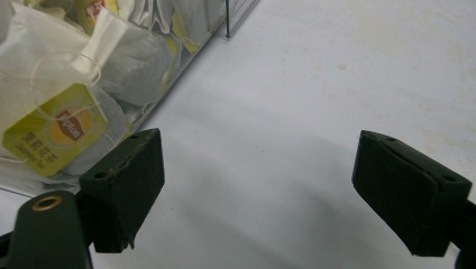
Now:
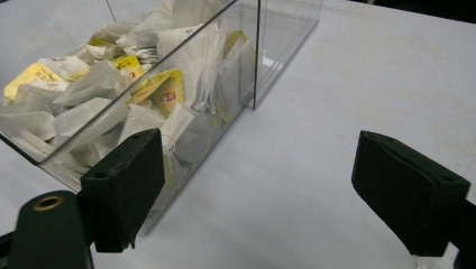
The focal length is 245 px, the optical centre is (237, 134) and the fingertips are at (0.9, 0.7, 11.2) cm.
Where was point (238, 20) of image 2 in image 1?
out of view
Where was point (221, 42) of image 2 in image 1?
out of view
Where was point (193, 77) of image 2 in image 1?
out of view
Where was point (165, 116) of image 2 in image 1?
[89, 34]
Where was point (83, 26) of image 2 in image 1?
out of view
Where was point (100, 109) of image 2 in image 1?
out of view
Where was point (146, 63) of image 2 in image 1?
out of view
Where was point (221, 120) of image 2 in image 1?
[182, 48]
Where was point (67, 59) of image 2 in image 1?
out of view
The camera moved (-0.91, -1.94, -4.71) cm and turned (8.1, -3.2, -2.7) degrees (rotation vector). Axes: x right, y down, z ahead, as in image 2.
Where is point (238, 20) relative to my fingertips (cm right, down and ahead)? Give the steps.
Same point in image 1: out of view, so can't triangulate
Depth by eye ≈ 14.7 cm
Right of the camera = (x − centre x) × depth / focal length = (238 − 237) × 14.7 / 245 = 0.1 cm
Down from the camera = (y − centre y) × depth / focal length = (20 − 134) × 14.7 / 245 = -6.8 cm
From the fingertips = (right, down, depth) − fingertips = (0.1, -6.8, 14.7) − (0.9, 0.7, 11.2) = (-0.8, -7.5, 3.5) cm
Between the fingers? no
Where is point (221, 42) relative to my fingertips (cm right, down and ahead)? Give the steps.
Same point in image 1: out of view, so can't triangulate
Depth by eye ≈ 15.5 cm
Right of the camera = (x − centre x) × depth / focal length = (221 − 237) × 15.5 / 245 = -1.0 cm
Down from the camera = (y − centre y) × depth / focal length = (42 − 134) × 15.5 / 245 = -5.8 cm
From the fingertips = (right, down, depth) − fingertips = (-1.0, -5.8, 15.5) − (0.9, 0.7, 11.2) = (-1.9, -6.5, 4.3) cm
Between the fingers? no
